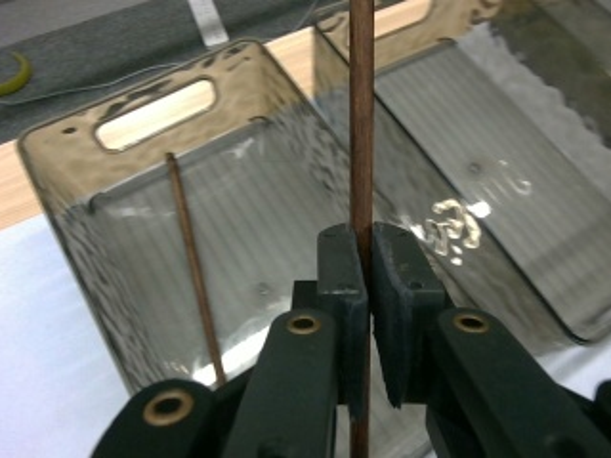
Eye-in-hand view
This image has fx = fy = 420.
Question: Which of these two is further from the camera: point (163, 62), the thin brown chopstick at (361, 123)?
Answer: Point (163, 62).

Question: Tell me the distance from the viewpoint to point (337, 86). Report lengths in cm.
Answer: Approx. 29.2cm.

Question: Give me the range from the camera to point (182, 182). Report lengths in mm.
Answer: Approx. 311mm.

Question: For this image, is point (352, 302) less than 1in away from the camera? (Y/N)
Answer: N.

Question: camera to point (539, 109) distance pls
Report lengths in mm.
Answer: Approx. 324mm.

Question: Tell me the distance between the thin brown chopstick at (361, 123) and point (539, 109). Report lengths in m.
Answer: Approx. 0.304m.

